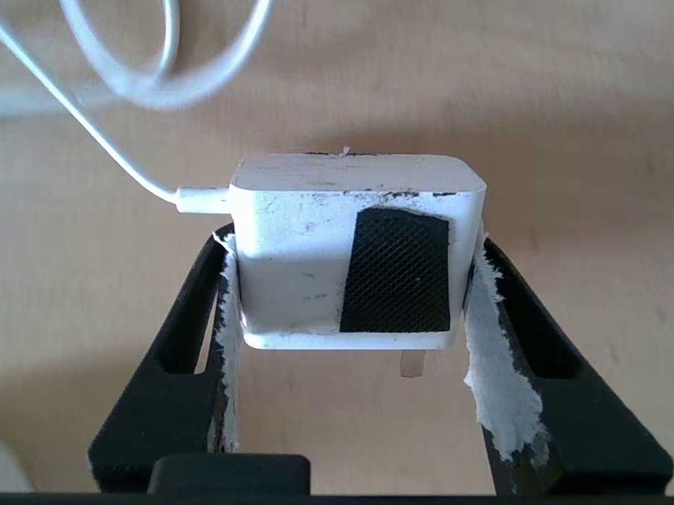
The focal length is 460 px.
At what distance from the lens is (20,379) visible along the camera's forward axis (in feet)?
0.57

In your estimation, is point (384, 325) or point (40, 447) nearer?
point (384, 325)

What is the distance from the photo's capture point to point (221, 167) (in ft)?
0.50

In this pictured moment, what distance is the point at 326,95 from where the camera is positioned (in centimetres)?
14.8

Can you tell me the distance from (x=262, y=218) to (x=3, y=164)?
0.324 feet

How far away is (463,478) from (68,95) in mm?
241

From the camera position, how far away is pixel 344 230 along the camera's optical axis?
105 mm

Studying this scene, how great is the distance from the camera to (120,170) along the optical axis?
14.6 cm

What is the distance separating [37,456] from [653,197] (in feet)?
0.92

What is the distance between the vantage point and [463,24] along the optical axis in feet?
0.48

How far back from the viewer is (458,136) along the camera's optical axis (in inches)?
6.36

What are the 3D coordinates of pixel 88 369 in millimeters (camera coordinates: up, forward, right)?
(-47, 177, -100)

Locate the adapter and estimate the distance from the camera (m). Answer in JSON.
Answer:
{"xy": [353, 252], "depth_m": 0.108}

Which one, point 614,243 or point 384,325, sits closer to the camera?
point 384,325

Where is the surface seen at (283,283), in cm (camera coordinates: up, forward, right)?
(-0.8, 11.1, -1.3)

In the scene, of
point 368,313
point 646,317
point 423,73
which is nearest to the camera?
point 368,313

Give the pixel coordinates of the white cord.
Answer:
(107, 140)

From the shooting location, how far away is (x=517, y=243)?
0.18 m

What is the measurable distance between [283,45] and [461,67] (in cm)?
5.8
